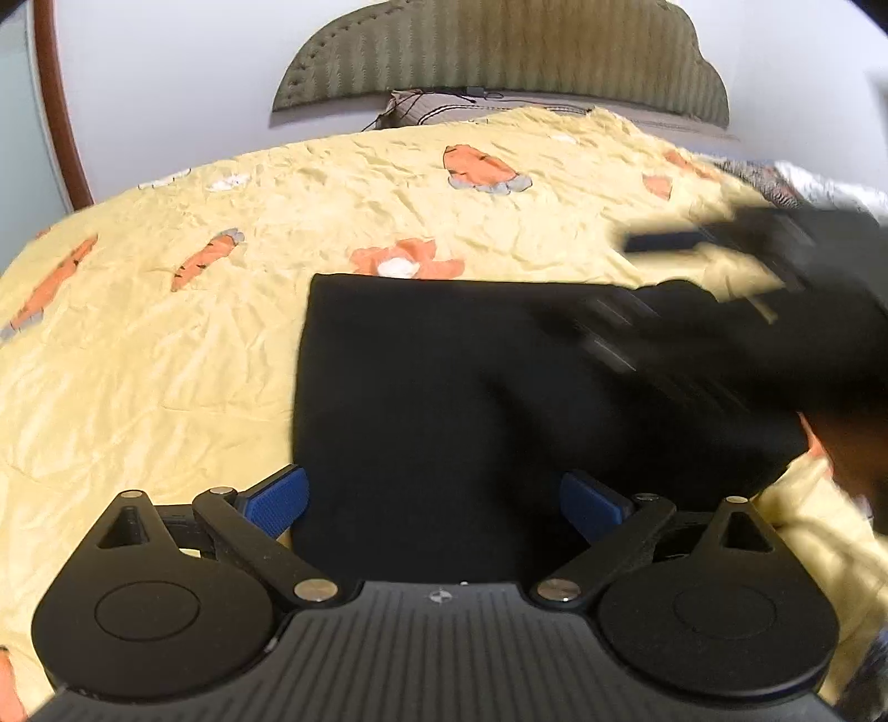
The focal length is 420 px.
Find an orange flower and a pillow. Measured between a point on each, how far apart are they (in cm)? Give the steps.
Orange flower: pixel (411, 256), depth ≈ 32.8 cm
Pillow: pixel (408, 106), depth ≈ 103.2 cm
Difference across the image ≈ 69.1 cm
Depth difference = 103.2 − 32.8 = 70.4 cm
Distance = √(difference across the image² + depth difference²) = √(69.1² + 70.4²) = 98.6 cm
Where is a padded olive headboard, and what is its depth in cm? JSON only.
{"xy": [636, 51], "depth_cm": 117.8}
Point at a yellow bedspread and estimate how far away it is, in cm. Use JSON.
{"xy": [149, 357], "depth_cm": 24.9}
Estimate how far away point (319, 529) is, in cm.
16.1
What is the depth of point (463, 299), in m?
0.252
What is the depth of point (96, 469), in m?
0.183
